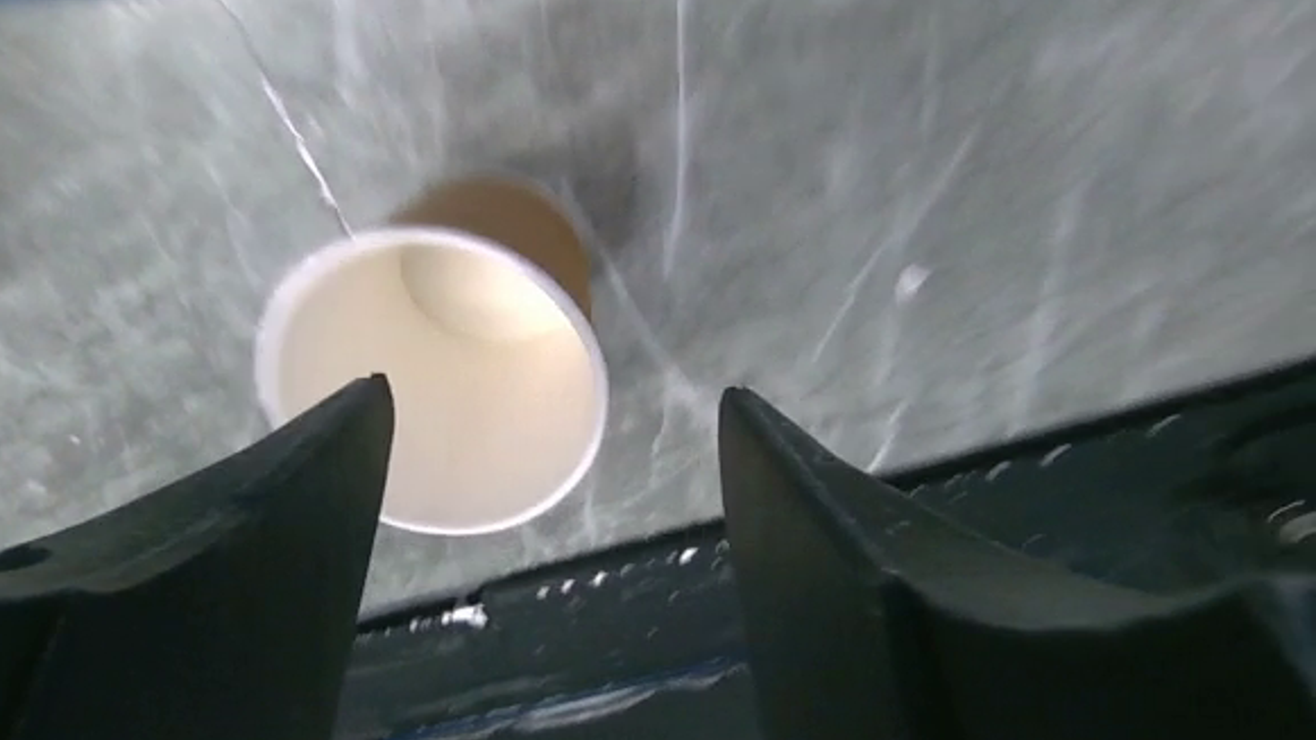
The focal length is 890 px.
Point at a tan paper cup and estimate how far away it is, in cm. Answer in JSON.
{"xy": [463, 299], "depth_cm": 31.2}
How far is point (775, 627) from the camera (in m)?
0.10
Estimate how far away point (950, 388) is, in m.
0.31
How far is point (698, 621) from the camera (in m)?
0.37
